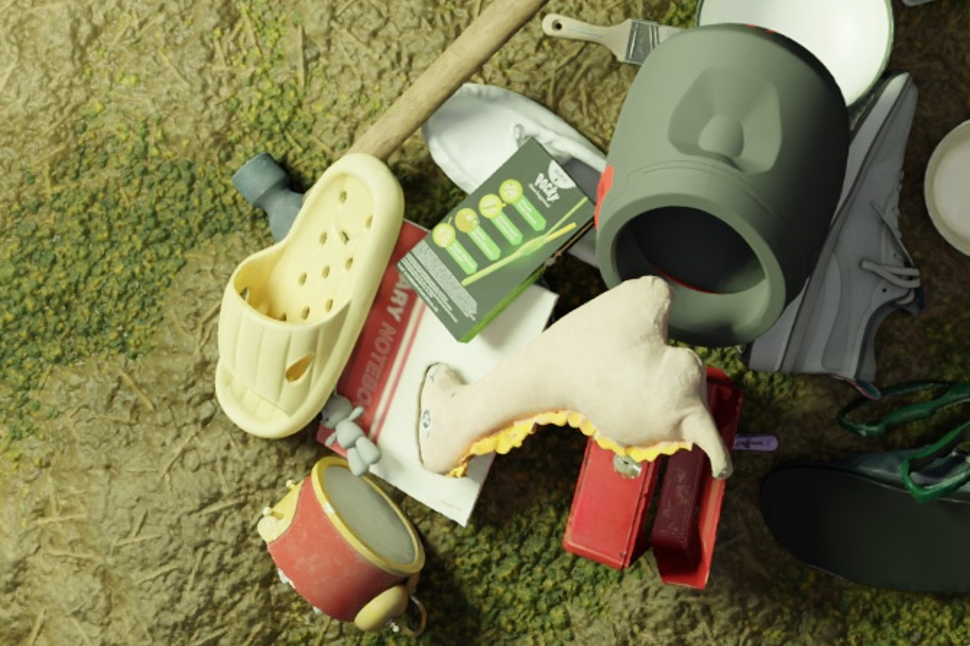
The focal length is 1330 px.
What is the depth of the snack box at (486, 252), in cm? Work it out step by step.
Opposite edges: (443, 325), (598, 178)
Actual size across the view ≈ 16.5 cm
Size in pixels = sqrt((598 - 443)^2 + (325 - 178)^2) = 214 px
Depth = focal length * actual size / size in pixels = 1330 * 16.5 / 214 = 102.5 cm
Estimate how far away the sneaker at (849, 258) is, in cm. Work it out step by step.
Opposite edges: (907, 73), (766, 371)
Actual size across the view ≈ 25.9 cm
Size in pixels = sqrt((907 - 766)^2 + (371 - 73)^2) = 330 px
Depth = focal length * actual size / size in pixels = 1330 * 25.9 / 330 = 104.4 cm
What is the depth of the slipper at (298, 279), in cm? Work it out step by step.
Opposite edges: (364, 153), (242, 430)
Actual size across the view ≈ 23.8 cm
Size in pixels = sqrt((364 - 242)^2 + (430 - 153)^2) = 303 px
Depth = focal length * actual size / size in pixels = 1330 * 23.8 / 303 = 104.5 cm
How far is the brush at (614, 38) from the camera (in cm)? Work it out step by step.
Opposite edges: (542, 17), (673, 35)
Actual size across the view ≈ 10.9 cm
Size in pixels = sqrt((673 - 542)^2 + (35 - 17)^2) = 132 px
Depth = focal length * actual size / size in pixels = 1330 * 10.9 / 132 = 109.8 cm
